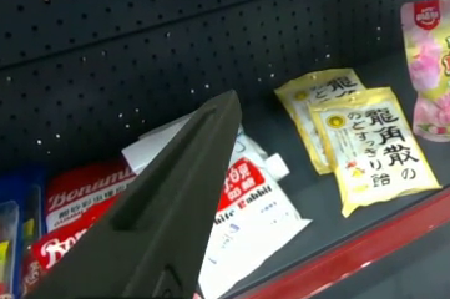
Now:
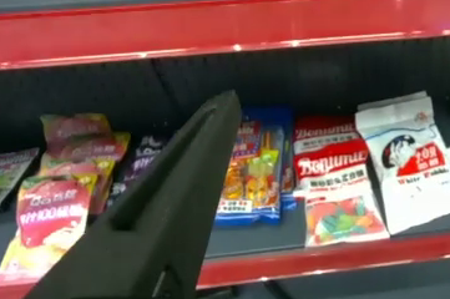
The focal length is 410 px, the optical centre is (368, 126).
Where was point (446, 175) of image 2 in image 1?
[270, 195]
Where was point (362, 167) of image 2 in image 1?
hidden
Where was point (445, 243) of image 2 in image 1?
[291, 285]
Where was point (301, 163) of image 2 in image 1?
[46, 250]
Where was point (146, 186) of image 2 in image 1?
on the gripper
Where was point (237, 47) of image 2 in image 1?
out of view
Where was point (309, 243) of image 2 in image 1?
out of view
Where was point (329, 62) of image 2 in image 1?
[67, 90]
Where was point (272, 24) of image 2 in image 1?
out of view
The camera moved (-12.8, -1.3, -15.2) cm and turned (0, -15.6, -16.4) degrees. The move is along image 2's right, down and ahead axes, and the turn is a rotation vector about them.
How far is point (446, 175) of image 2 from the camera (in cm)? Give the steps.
Match in image 1: (270, 195)
Lens distortion: small
Corrected for the turn = (270, 195) rotated by (0, 15.6, 16.4) degrees = (367, 179)
Disparity in x = 367 - 446 = -79 px
Pixels from centre = 367 - 368 = -1 px
Depth = (focal length × move right - pixels from centre × move ahead) / disparity = (410 × (-12.8) - (-1) × (-15.2)) / (-79) = (-5248 - 15.2) / (-79) = -5263.2 / (-79) = 66.6 cm
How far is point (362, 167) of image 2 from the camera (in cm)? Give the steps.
Match in image 1: hidden, so can't triangulate
Estimated depth ≈ 64.5 cm
